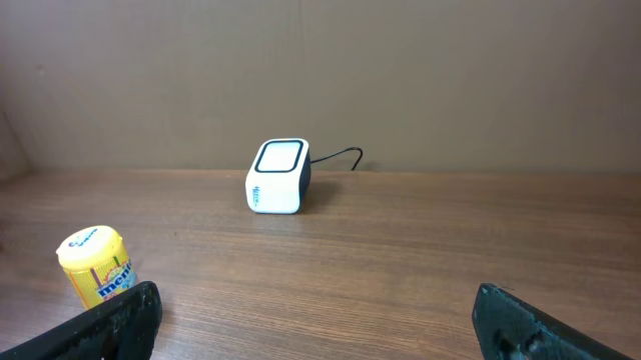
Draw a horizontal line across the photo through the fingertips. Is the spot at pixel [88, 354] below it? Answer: Yes.
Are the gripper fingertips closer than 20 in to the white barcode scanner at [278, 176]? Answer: Yes
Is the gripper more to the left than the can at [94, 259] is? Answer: No
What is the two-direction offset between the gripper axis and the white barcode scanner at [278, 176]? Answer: Move 63 mm left and 136 mm down.
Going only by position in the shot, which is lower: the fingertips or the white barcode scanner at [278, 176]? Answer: In the shot, the fingertips appear lower than the white barcode scanner at [278, 176].
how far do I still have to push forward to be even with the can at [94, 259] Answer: Something like 183 mm.
